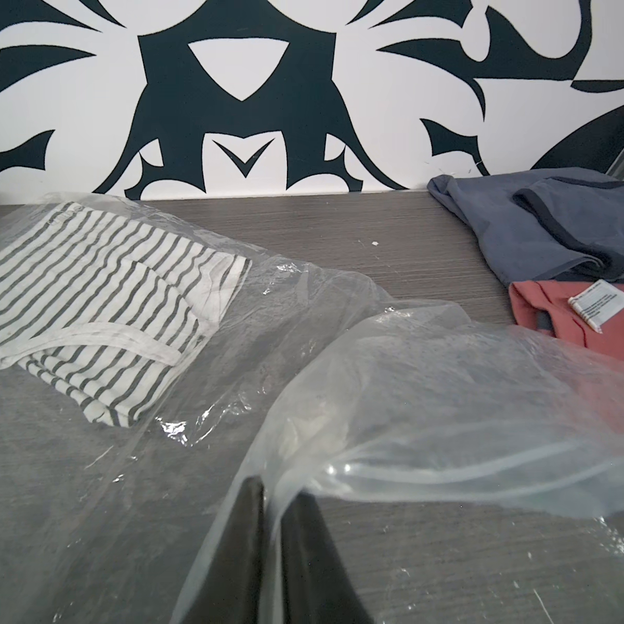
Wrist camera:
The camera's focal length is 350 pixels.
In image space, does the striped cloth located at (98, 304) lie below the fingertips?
no
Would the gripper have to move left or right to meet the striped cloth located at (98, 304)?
left
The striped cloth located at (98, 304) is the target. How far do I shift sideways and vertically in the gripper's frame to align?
left by 6.7 in and down by 2.9 in
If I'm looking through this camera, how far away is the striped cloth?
14.0 in
